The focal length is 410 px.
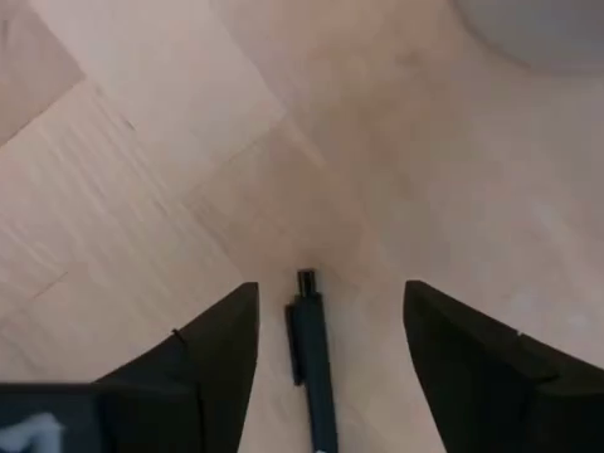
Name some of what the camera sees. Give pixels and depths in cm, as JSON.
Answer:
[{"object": "slim black pen", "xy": [315, 365], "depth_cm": 14.1}]

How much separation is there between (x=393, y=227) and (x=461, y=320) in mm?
63

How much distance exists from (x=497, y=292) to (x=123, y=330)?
0.132 meters

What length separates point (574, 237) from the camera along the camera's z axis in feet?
0.474

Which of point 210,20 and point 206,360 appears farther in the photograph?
point 210,20

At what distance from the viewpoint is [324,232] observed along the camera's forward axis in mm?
139

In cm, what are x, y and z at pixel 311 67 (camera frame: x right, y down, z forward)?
(0.3, -5.2, 13.4)

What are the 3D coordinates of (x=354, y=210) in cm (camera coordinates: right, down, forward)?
(1.8, -0.5, 13.9)

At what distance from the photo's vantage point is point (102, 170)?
0.133 metres

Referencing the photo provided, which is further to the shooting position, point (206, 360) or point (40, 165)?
point (40, 165)

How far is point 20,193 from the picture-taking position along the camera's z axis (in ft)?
0.434

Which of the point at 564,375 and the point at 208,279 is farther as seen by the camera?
the point at 208,279

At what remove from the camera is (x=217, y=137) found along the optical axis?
0.440 ft

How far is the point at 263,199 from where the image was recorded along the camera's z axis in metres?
0.137

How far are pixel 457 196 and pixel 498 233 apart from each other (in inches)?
0.78

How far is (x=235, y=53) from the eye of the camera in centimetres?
13.2

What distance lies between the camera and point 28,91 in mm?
129

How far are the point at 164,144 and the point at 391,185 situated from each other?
0.078m
